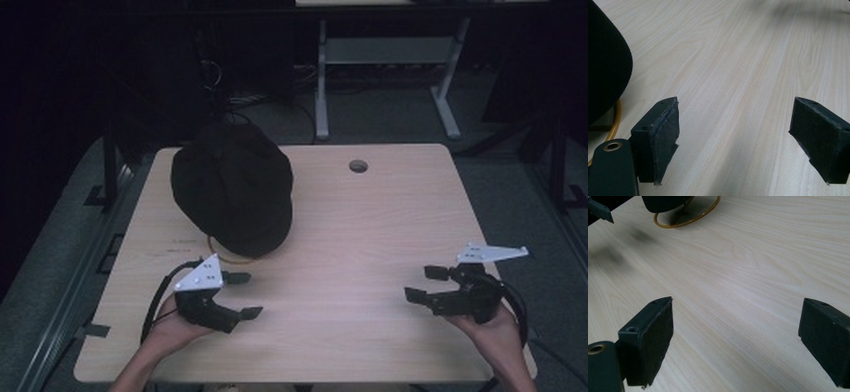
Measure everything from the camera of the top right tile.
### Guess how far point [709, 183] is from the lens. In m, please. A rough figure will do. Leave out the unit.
0.15

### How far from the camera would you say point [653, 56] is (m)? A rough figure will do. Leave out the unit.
0.25

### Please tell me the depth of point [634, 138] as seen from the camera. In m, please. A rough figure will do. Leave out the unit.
0.07

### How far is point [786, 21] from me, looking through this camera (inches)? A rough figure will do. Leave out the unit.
13

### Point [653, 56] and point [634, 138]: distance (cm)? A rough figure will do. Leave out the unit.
21

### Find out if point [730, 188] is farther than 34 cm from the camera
no

